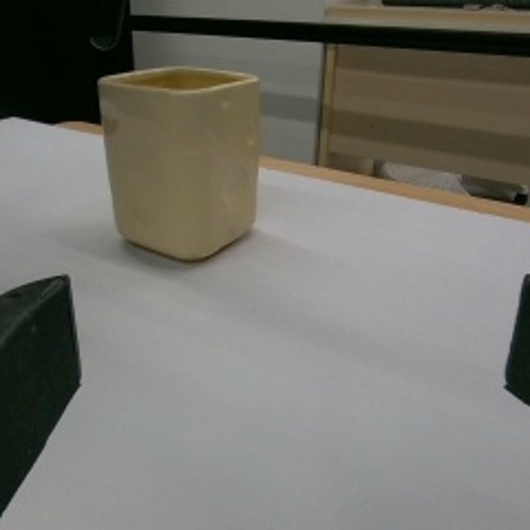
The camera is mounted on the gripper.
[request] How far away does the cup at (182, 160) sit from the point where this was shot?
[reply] Roughly 0.275 m
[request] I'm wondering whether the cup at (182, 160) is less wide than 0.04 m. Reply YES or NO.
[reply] NO
